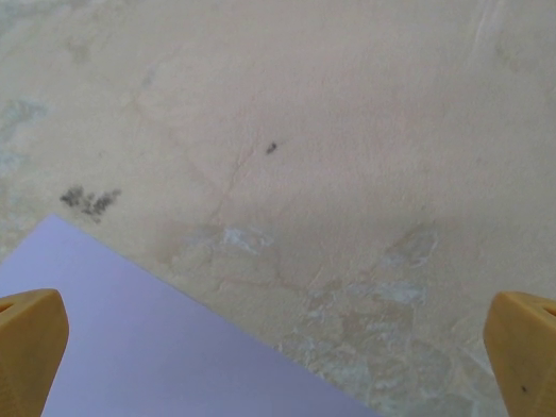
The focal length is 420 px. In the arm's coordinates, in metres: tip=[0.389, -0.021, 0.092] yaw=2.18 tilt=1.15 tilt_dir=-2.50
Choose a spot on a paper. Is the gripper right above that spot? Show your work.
Paper: pixel (148, 333)
Spot straight below the gripper: (293, 384)
Gap right in the picture ≈ -0.060 m
Gap up in the picture ≈ 0.020 m
Picture right, in the arm's axes = (cos(yaw), sin(yaw)) = (cos(2.18), sin(2.18)) = (-0.572, 0.820)
Picture up, in the arm's axes = (-sin(yaw), cos(yaw)) = (-0.820, -0.572)
Move = gap right · picture right + gap up · picture up = -0.060 · (-0.572, 0.820) + 0.020 · (-0.820, -0.572) = (0.018, -0.061) m
Target = tip + move = (0.389, -0.021) + (0.018, -0.061) = (0.407, -0.082) m
Distance to move = √(0.018² + (-0.061)²) = 0.064 m
Lined up (within 0.02 m)? 0.064 ≥ 0.02, so no
